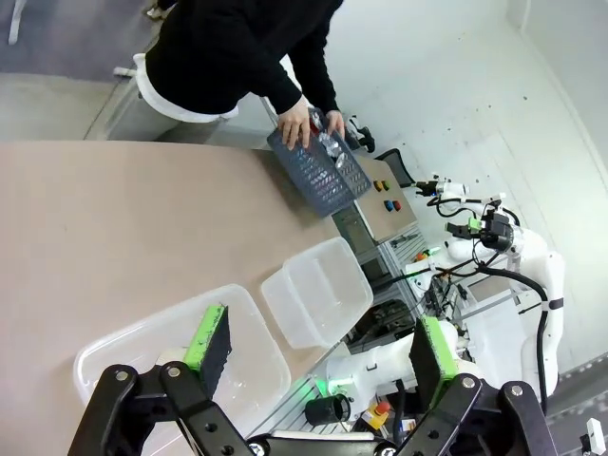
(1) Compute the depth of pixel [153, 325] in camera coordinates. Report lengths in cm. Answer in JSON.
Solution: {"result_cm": 51.1}
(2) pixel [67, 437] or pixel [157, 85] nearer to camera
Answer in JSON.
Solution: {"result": "pixel [67, 437]"}
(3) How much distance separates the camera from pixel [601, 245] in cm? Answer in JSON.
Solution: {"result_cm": 232.3}
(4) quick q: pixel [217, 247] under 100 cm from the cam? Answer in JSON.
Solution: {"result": true}
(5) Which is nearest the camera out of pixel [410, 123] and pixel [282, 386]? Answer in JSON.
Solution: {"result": "pixel [282, 386]"}
